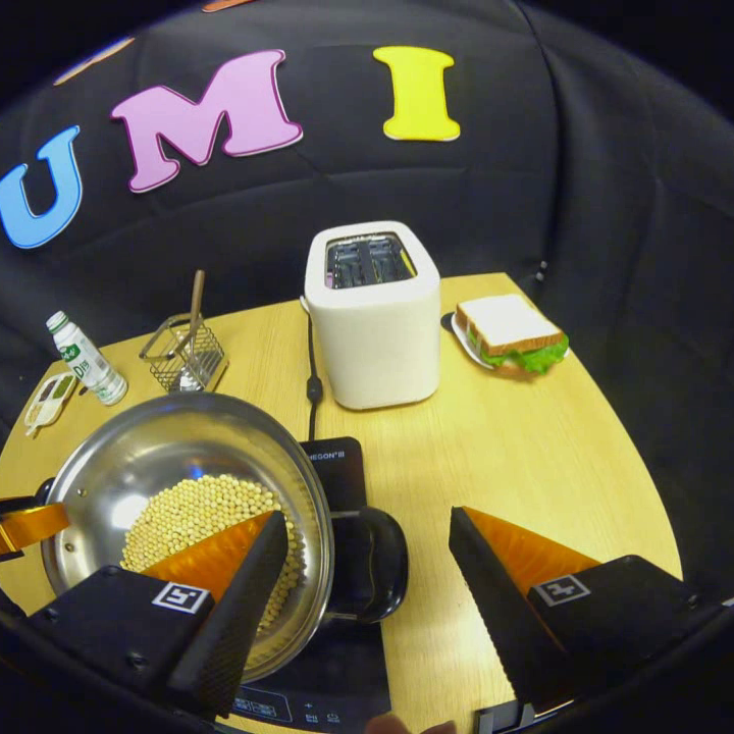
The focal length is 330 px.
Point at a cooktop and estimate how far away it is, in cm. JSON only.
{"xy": [341, 469], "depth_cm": 26.7}
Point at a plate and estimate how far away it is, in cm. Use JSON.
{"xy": [465, 343], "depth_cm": 40.8}
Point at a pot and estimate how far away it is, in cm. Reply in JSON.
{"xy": [157, 449], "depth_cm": 24.9}
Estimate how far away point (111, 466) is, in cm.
22.8
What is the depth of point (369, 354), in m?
0.302
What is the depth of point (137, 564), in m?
0.183
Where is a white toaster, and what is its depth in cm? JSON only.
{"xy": [373, 316], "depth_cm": 26.8}
